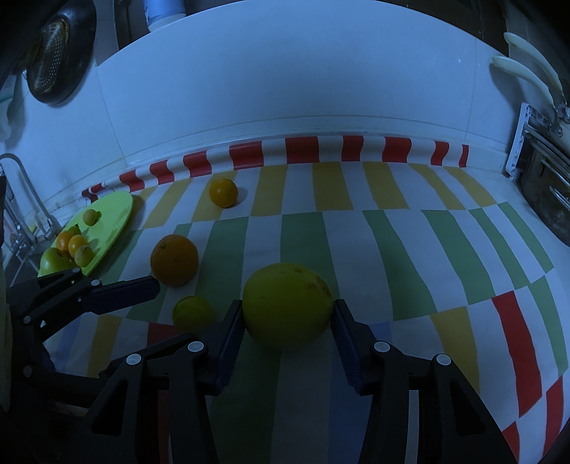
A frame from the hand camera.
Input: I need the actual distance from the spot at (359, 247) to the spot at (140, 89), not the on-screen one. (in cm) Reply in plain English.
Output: A string stretched from the spot at (359, 247) to the spot at (140, 89) would measure 35.7 cm.
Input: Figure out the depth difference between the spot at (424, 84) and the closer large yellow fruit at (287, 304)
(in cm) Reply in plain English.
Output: The depth gap between the large yellow fruit at (287, 304) and the farther spot at (424, 84) is 10.3 cm.
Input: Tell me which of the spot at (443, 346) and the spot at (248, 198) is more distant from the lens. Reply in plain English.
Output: Of the pair the spot at (443, 346) and the spot at (248, 198), the one farther out is the spot at (248, 198).
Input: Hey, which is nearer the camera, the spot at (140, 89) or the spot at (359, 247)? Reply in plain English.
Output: For the spot at (140, 89) versus the spot at (359, 247), closer to the camera is the spot at (359, 247).
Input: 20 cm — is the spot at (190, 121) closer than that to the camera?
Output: no
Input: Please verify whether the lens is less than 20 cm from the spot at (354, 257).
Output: yes
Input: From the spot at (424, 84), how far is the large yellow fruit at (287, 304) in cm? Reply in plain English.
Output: Between the spot at (424, 84) and the large yellow fruit at (287, 304), the distance is 33.7 cm.
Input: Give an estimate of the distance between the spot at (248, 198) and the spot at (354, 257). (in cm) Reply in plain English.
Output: The segment joining the spot at (248, 198) and the spot at (354, 257) has a length of 13.4 cm.
